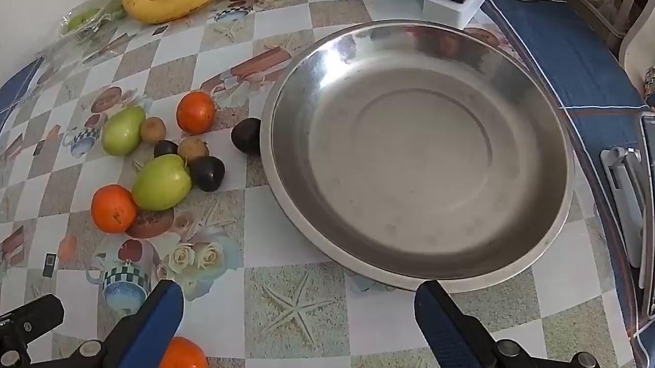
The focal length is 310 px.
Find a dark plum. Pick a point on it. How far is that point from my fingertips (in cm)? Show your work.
Where the fingertips would meet: pixel (299, 284), depth ≈ 12.9 cm
Dark plum: pixel (246, 136), depth ≈ 23.1 cm
Forward = object depth - fingertip depth = 23.1 - 12.9 = 10.2 cm
Right of the fingertips ≈ -3.9 cm
Down from the fingertips ≈ -8.3 cm
Total distance = sqrt(forward^2 + right^2 + down^2) = sqrt(10.2^2 + (-3.9)^2 + (-8.3)^2) = 13.7 cm
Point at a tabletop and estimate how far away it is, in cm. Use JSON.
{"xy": [298, 363], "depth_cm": 17.4}
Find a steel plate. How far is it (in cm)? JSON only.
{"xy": [549, 133], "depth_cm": 18.2}
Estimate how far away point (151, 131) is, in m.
0.259
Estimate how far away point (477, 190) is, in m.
0.201
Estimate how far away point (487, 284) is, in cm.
14.3
